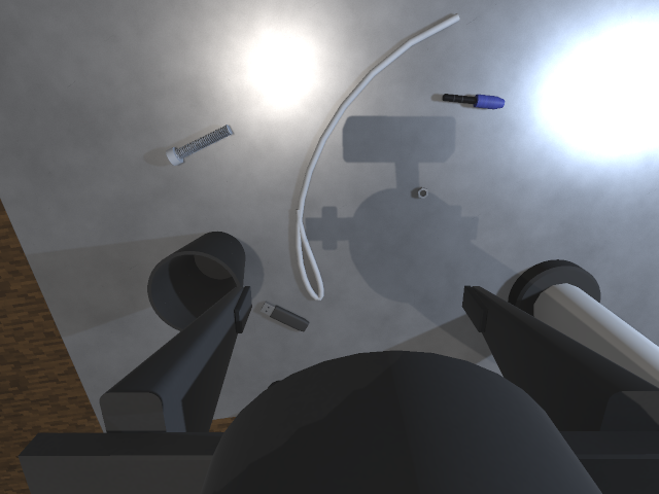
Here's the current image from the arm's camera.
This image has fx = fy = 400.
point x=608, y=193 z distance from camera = 401 millimetres
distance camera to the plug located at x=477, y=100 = 359 millimetres
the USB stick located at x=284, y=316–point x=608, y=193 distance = 350 millimetres
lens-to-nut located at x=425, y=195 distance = 392 millimetres
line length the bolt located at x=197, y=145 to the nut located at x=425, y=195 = 218 millimetres
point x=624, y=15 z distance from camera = 347 millimetres
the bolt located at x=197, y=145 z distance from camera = 364 millimetres
